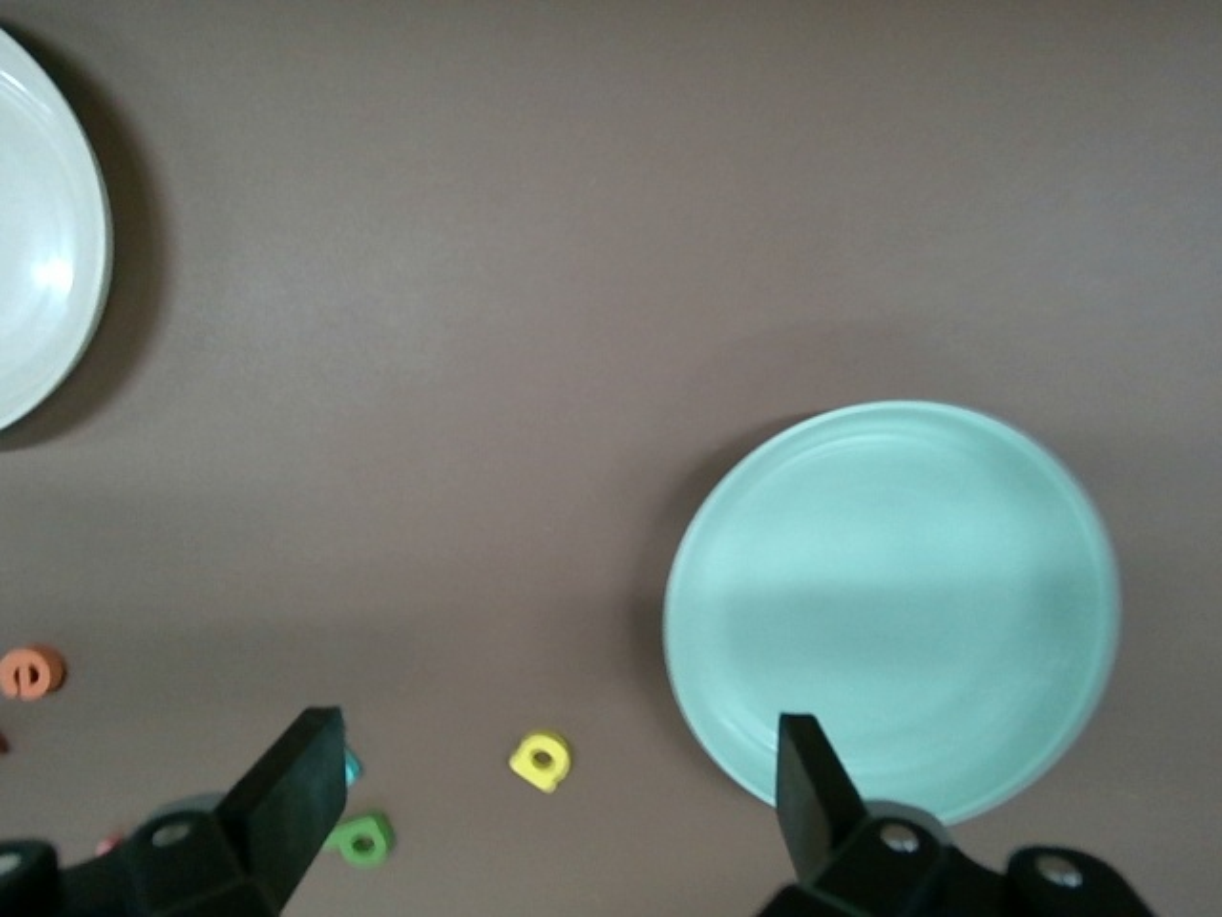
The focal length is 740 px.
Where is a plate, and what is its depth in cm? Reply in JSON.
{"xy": [898, 574], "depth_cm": 34.4}
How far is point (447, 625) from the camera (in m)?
0.358
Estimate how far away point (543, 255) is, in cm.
33.7
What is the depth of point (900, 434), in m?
0.329
